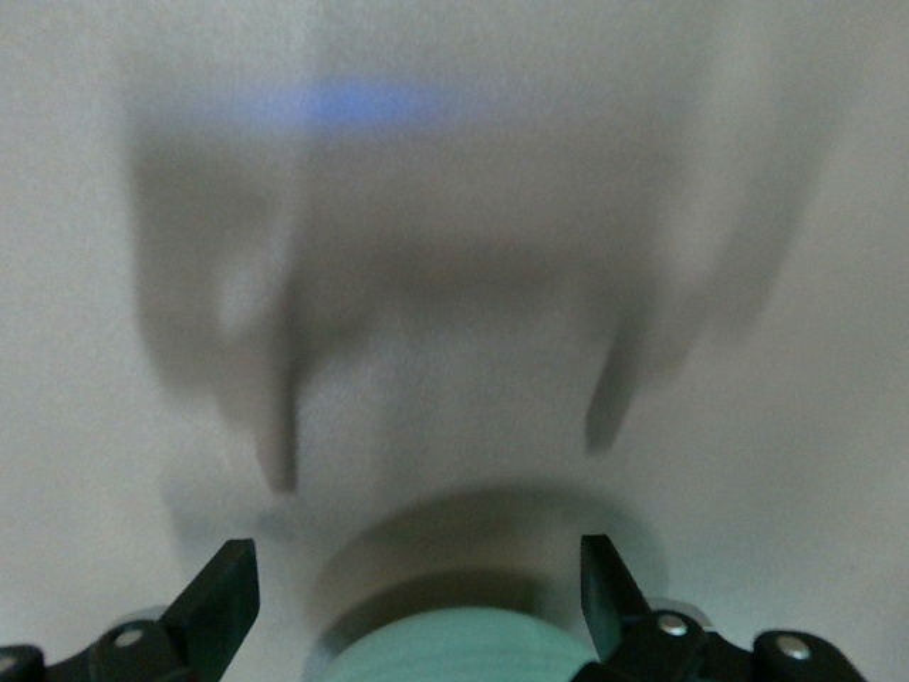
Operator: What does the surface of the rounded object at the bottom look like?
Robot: It has faint, fine lines running across it.
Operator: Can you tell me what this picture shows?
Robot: Two black gripper fingers with metal screws sit on either side of a rounded, pale green object, over a plain greyish-white surface with blurry shadows and a patch of blue light.
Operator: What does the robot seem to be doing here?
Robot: It seems to be reaching for or holding a rounded object between its two gripper fingers.
